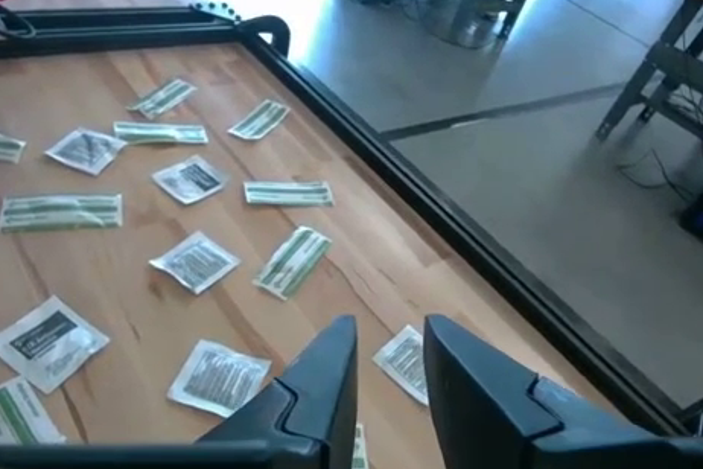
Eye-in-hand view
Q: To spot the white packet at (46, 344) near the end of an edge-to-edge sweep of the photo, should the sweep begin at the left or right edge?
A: right
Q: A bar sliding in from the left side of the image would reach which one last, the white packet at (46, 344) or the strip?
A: the strip
